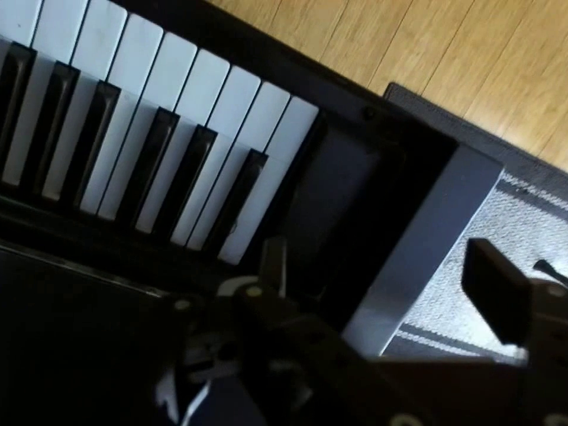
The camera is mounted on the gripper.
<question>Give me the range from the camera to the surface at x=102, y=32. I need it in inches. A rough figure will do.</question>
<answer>11 in</answer>
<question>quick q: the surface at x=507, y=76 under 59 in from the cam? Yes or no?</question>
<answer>Yes</answer>
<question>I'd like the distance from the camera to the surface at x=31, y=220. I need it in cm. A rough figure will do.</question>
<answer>30 cm</answer>
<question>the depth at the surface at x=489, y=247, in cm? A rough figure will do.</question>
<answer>15 cm</answer>
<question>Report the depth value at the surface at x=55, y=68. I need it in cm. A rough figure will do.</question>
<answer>29 cm</answer>
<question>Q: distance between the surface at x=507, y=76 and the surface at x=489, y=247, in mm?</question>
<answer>1175 mm</answer>
